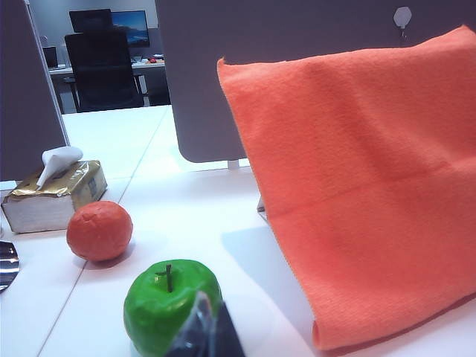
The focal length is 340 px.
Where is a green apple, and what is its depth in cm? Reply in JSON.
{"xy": [167, 300], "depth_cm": 25.8}
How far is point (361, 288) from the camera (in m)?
0.289
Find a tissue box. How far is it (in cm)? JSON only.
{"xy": [56, 193], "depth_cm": 47.9}
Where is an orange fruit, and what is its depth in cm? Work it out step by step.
Location: (100, 231)
Opposite edges: (99, 201), (99, 262)
Apparent size = 262 - 201 = 61 px
Actual size ≈ 7.2 cm
Distance from the camera = focal length · actual size / apparent size = 340 · 7.2 / 61 = 40.1 cm
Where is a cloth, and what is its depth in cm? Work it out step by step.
Location: (364, 186)
Opposite edges: (346, 52), (386, 336)
Apparent size = √((386 - 346)² + (336 - 52)²) = 287 px
Actual size ≈ 24.4 cm
Distance from the camera = focal length · actual size / apparent size = 340 · 24.4 / 287 = 28.9 cm
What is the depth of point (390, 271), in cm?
29.8
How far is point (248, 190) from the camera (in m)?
0.578
